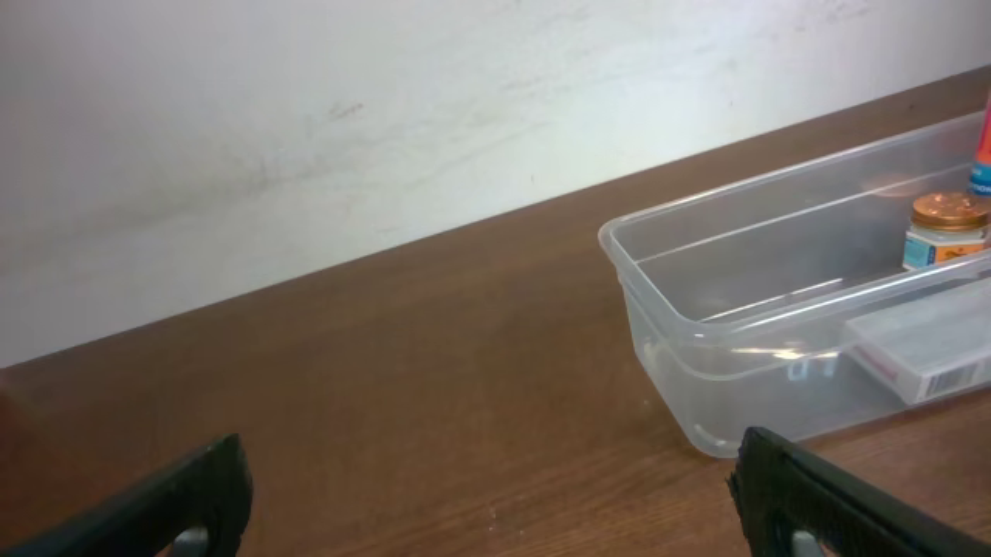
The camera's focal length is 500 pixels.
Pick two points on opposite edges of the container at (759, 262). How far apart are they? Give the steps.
Physical span ≈ 15.9 cm
Opposite edges: (788, 169), (862, 421)
Span in pixels = √((862 - 788)² + (421 - 169)²) = 263 px
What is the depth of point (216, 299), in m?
0.625
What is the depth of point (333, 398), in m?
0.402
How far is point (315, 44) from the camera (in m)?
0.520
